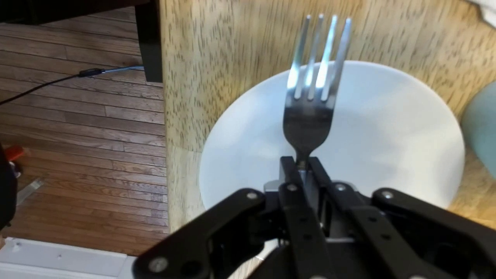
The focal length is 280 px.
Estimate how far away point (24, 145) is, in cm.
139.3
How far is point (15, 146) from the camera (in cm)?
139.8
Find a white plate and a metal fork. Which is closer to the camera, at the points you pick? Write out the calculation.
White plate: pixel (393, 147), depth: about 18.9 cm
Metal fork: pixel (312, 88), depth: about 16.4 cm
Depths: 16.4 < 18.9
Closer: metal fork
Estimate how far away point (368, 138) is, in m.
0.190
